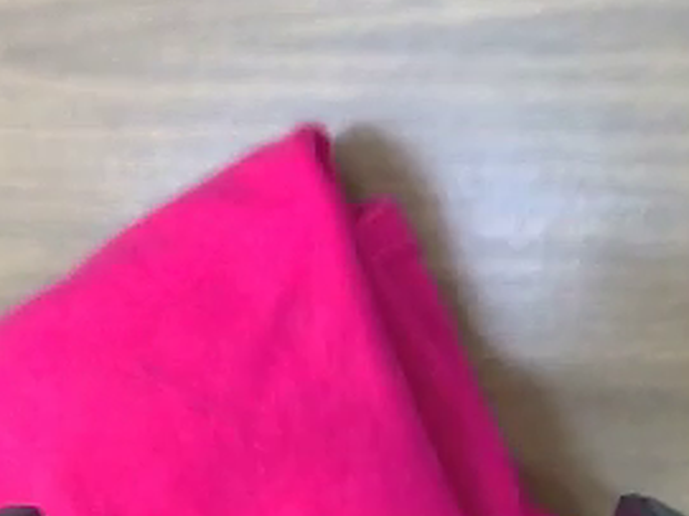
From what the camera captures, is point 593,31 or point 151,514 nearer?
point 593,31

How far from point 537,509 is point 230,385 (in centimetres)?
7.6

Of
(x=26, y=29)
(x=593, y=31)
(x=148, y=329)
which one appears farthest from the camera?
(x=26, y=29)

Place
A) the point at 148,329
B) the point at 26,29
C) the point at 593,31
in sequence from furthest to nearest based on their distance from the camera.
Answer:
the point at 26,29 > the point at 148,329 > the point at 593,31

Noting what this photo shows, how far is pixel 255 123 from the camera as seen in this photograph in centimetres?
25.2

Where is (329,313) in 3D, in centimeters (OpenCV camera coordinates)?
(-0.3, 1.3, 22.2)

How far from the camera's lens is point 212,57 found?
256 mm

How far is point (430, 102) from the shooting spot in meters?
0.233

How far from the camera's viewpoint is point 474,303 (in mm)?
230

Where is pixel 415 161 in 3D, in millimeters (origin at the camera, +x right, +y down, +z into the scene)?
(16, -22, 235)

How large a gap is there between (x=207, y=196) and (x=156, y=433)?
0.058 m

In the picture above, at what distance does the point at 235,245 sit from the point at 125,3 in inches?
3.03

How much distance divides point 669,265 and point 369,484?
8.0 cm

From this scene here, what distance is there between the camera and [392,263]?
0.739ft

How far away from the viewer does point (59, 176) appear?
0.913ft

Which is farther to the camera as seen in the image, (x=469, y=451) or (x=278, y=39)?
(x=278, y=39)

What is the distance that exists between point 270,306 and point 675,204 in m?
0.090

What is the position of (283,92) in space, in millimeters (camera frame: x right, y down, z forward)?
(-15, -39, 248)

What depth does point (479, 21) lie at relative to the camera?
227mm

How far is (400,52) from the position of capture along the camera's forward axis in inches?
9.26

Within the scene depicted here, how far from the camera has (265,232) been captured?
0.227 meters

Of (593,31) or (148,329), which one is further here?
(148,329)
